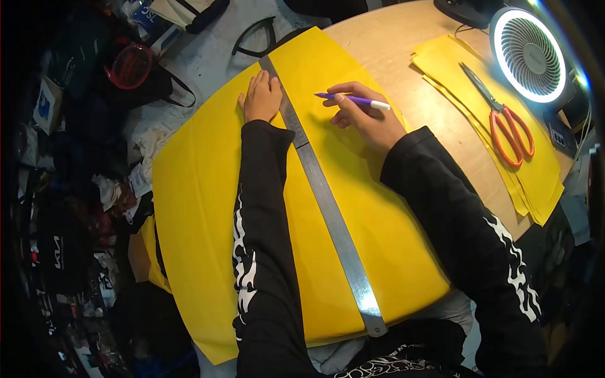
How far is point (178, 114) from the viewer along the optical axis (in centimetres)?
103.9

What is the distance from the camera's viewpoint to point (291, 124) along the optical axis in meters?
0.324

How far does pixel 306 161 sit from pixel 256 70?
289 mm

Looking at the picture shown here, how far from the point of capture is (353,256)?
0.258 metres

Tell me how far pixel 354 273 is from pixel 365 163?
0.528ft

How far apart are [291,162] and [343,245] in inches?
6.10

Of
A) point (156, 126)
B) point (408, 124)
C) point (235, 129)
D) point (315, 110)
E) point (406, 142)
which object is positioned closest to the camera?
point (406, 142)

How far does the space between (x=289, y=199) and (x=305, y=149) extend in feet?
0.276

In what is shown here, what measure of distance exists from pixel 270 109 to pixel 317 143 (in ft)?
0.353

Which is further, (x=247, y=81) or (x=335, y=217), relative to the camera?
(x=247, y=81)

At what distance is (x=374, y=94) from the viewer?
0.711 ft

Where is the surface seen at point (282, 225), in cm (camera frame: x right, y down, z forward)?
(-3.5, 4.5, 27.3)

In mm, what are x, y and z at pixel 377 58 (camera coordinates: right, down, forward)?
(133, -257, 282)

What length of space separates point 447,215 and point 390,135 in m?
0.119

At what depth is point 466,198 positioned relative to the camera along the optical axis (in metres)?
0.165

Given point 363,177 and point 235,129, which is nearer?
point 363,177

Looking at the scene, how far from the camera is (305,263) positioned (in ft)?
0.920

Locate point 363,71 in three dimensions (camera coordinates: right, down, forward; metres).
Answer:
(0.103, -0.222, 0.289)

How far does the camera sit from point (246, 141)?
0.309 metres

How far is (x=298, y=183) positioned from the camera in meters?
0.306

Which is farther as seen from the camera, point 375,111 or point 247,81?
point 247,81

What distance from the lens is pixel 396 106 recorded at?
26.2 cm

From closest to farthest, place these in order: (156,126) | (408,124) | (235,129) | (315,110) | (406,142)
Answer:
(406,142), (408,124), (315,110), (235,129), (156,126)
